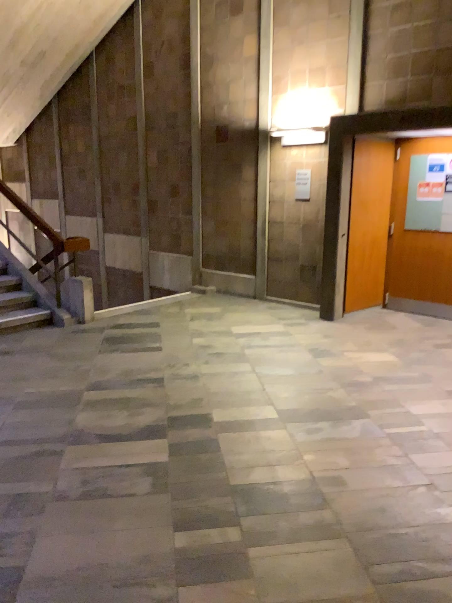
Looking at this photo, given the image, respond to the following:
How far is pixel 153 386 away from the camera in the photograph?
3.89 m

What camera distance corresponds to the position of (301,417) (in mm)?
3361

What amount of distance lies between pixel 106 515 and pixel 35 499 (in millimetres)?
397

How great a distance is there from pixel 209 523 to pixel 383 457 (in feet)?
3.71

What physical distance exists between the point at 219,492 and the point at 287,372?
5.76 feet

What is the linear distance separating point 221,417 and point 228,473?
70 cm

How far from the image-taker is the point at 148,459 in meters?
2.84

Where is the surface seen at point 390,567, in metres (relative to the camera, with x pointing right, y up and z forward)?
(0.67, -1.11, 2.03)

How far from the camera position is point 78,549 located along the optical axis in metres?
2.13

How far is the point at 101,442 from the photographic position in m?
3.02

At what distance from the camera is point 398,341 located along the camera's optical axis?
495cm

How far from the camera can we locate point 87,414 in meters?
3.39

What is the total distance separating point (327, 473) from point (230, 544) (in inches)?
29.8

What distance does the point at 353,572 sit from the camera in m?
2.00

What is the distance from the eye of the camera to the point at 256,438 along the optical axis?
10.1 feet

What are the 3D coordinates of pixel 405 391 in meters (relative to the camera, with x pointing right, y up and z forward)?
(1.36, -0.73, 3.79)

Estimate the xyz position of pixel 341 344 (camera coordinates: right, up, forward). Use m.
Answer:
(1.13, -0.48, 4.85)
